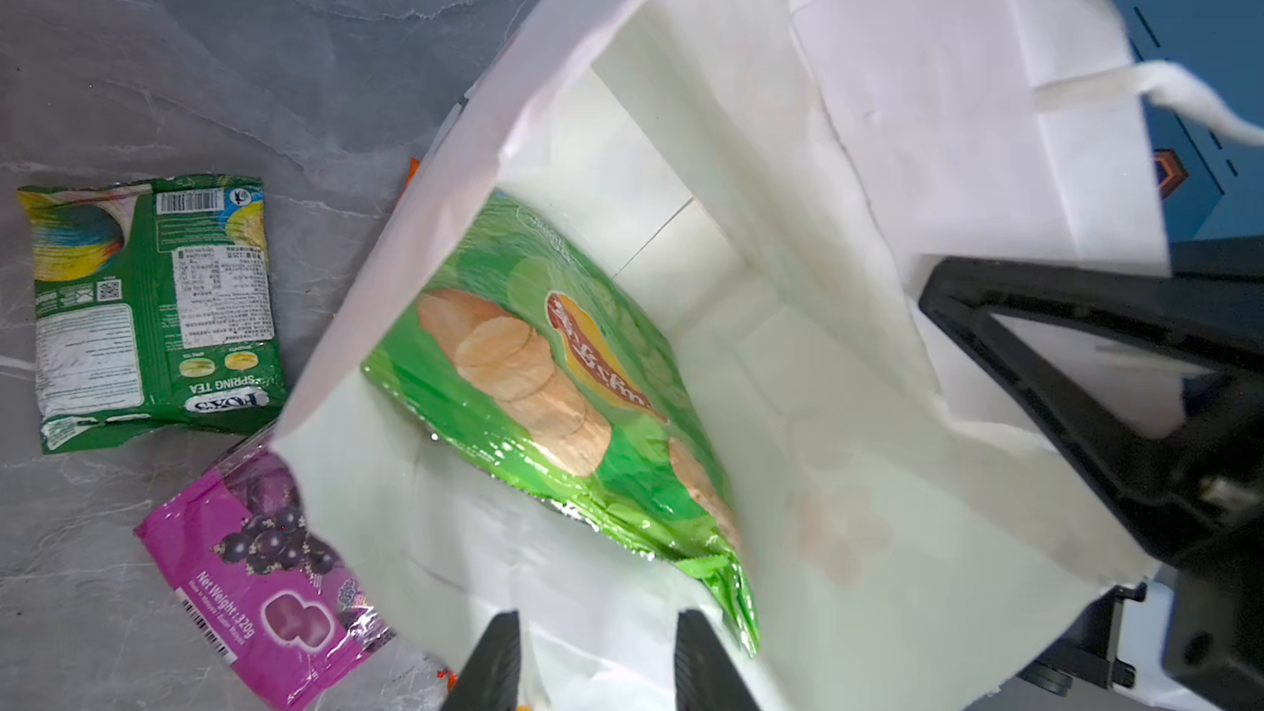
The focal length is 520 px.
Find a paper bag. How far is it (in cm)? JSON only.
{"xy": [877, 96], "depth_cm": 11.6}
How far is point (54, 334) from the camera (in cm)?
30.2
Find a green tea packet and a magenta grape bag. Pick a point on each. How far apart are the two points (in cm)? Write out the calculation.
Green tea packet: at (152, 311), depth ~ 31.5 cm
Magenta grape bag: at (271, 581), depth ~ 28.8 cm
Offset in the image plane ~ 16.8 cm
Depth offset = 31.5 - 28.8 = 2.7 cm
Straight-line distance = sqrt(offset in the image plane**2 + depth offset**2) = sqrt(16.8**2 + 2.7**2) = 17.0 cm
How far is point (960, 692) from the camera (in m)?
0.155
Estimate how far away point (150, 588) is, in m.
0.322
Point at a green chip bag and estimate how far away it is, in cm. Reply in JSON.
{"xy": [559, 407], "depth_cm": 16.9}
